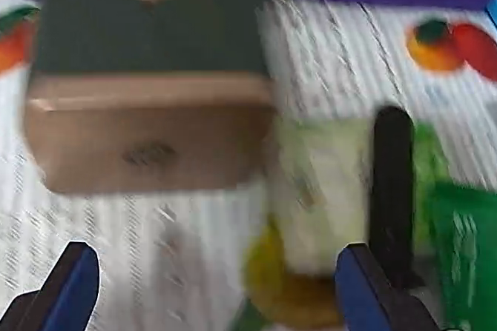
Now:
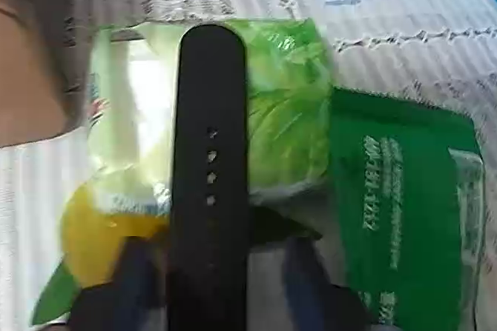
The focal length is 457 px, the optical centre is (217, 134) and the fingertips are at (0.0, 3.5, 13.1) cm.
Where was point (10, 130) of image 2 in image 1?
[198, 180]
